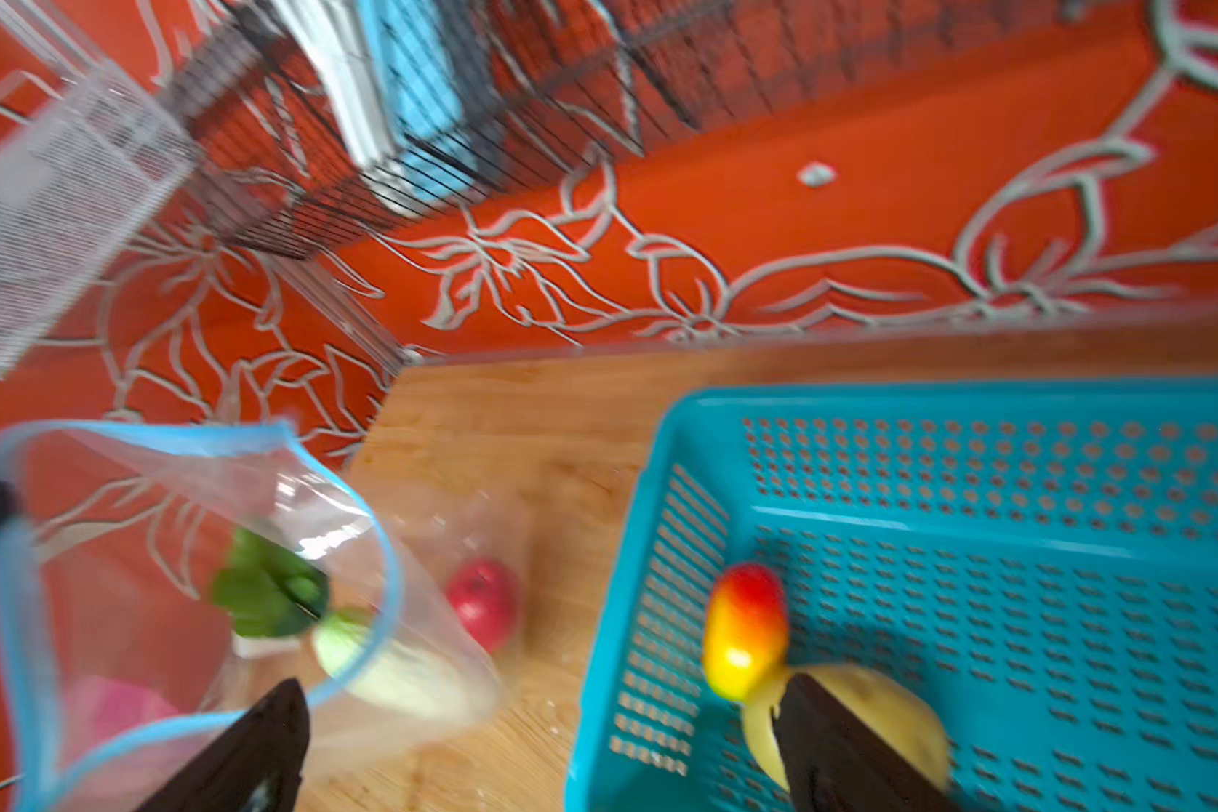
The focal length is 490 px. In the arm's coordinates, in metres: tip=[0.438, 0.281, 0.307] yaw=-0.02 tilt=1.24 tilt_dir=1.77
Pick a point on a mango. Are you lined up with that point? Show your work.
Mango: pixel (745, 631)
Where the gripper would land, going straight down: (800, 808)
Offset right in the image: about 0.001 m
Offset up in the image: about 0.079 m
Image right, in the arm's axes = (cos(yaw), sin(yaw)) = (cos(-0.02), sin(-0.02)) = (1.000, -0.020)
Image up, in the arm's axes = (-sin(yaw), cos(yaw)) = (0.020, 1.000)
Move = offset right * image right + offset up * image up = 0.001 * (1.000, -0.020) + 0.079 * (0.020, 1.000) = (0.003, 0.079) m
Target = tip + move = (0.438, 0.281) + (0.003, 0.079) = (0.441, 0.360) m
Length of the move = sqrt(0.003^2 + 0.079^2) = 0.079 m
Lined up (within 0.02 m)? 0.079 >= 0.02, so no
